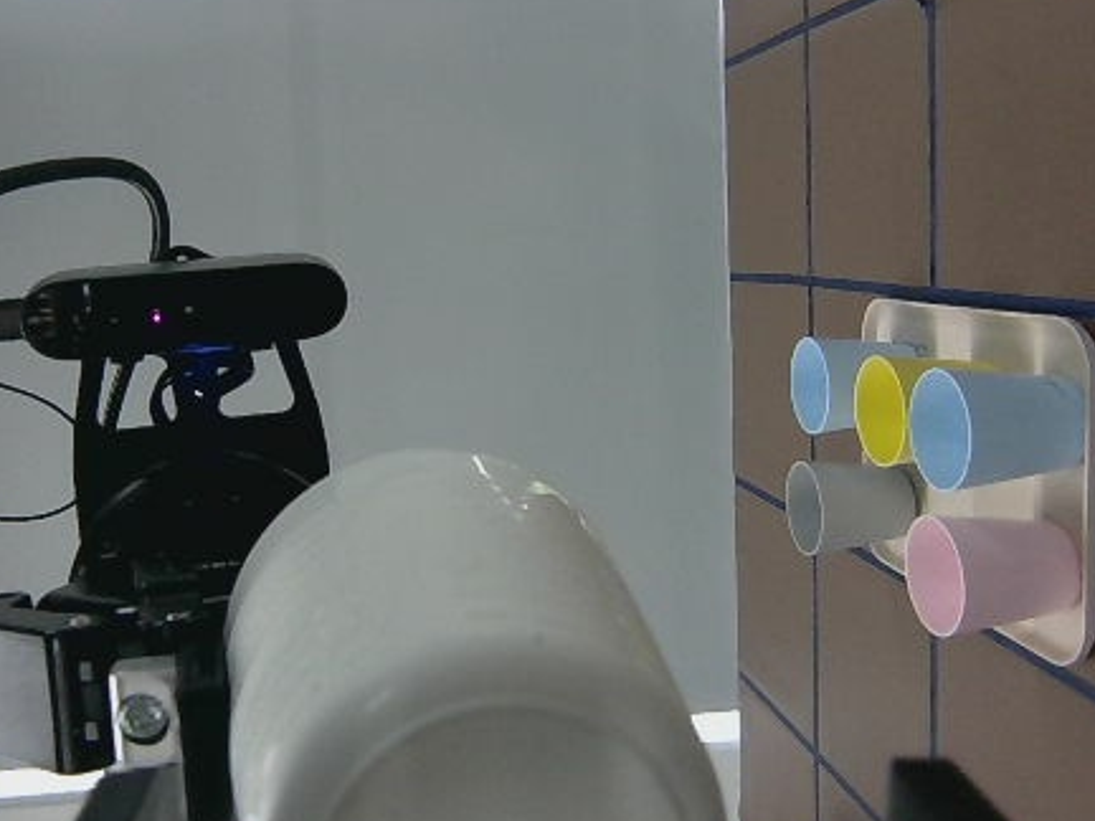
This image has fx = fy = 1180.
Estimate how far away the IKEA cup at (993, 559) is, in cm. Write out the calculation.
Real size: about 6.4 cm
Edge pixels: (993, 520), (993, 627)
Size in pixels = 627 - 520 = 107 px
Depth = focal length * real size / size in pixels = 1180 * 6.4 / 107 = 70.6 cm
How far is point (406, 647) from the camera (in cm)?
14.9
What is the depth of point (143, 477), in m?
0.317
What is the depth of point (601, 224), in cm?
150.5
